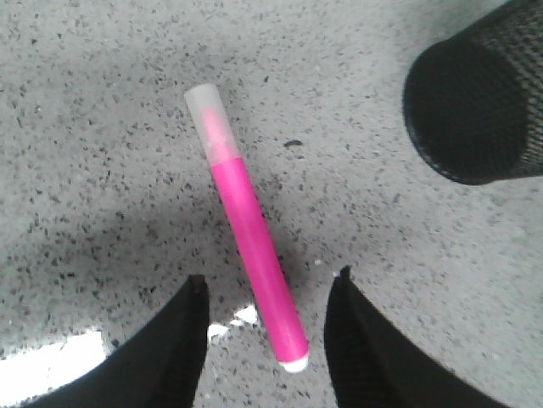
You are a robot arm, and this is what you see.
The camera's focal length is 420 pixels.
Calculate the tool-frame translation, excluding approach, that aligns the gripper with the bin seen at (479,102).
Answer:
right: 9.1 cm, up: 4.2 cm
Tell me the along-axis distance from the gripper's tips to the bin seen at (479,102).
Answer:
roughly 8.4 cm
